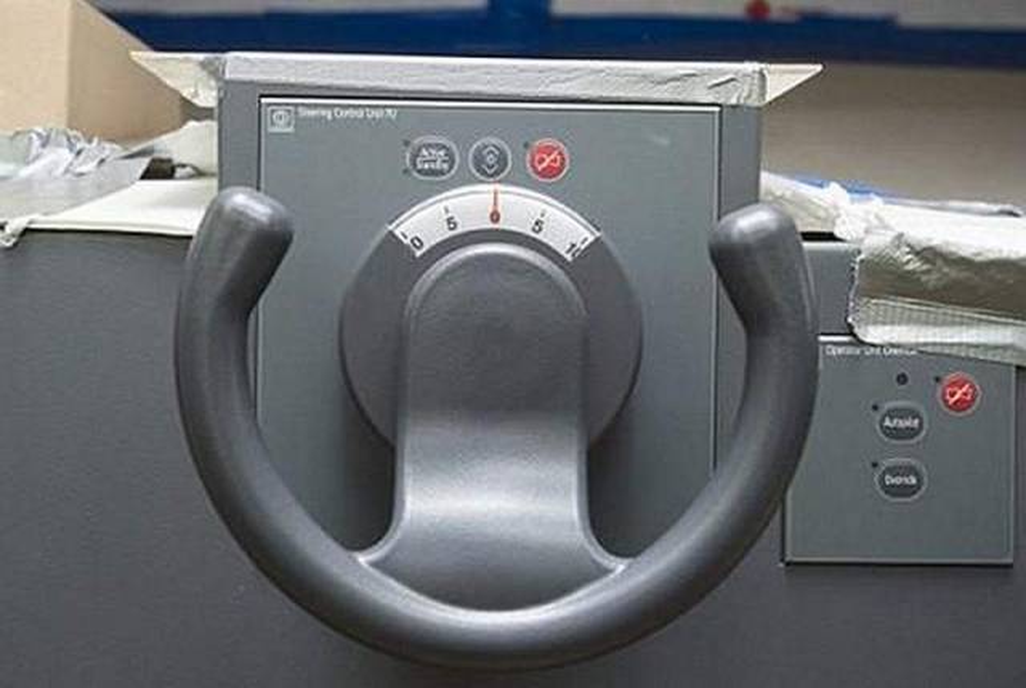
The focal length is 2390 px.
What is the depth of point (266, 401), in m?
1.06
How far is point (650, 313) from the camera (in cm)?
105.8
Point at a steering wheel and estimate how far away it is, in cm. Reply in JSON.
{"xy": [512, 419], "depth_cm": 100.4}
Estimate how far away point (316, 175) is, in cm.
105.1
